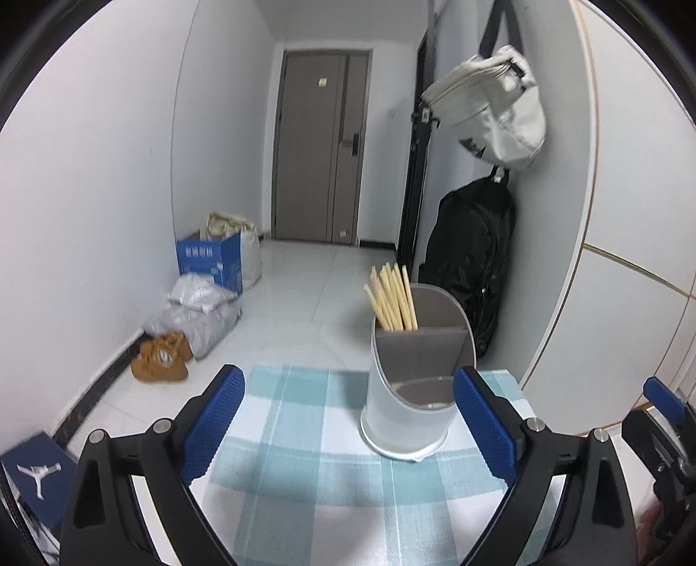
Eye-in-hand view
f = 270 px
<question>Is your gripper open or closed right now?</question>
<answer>Open</answer>
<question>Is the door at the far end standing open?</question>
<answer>No, it's shut</answer>
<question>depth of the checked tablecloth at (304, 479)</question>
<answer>about 24.0 cm</answer>
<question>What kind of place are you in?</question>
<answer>Indoors, in a home hallway or entryway</answer>
